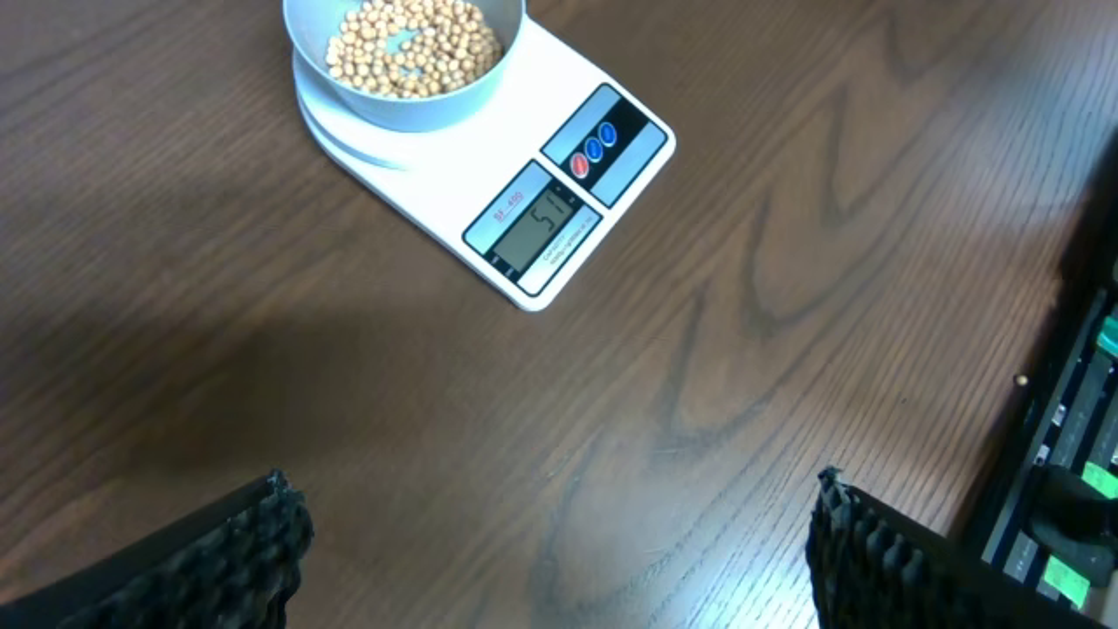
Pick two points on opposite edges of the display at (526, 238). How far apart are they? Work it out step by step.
Actual size ≈ 5.2 cm
Endpoints: (507, 261), (561, 197)
Size in pixels = √((561 - 507)² + (261 - 197)²) = 84 px
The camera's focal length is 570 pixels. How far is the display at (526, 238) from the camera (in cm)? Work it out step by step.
Distance = focal length · actual size / size in pixels = 570 · 5.2 / 84 = 35.3 cm
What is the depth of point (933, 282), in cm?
37.6
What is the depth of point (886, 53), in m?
0.427
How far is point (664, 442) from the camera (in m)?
0.325
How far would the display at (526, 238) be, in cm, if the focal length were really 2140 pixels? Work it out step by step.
Distance = focal length · actual size / size in pixels = 2140 · 5.2 / 84 = 132.5 cm
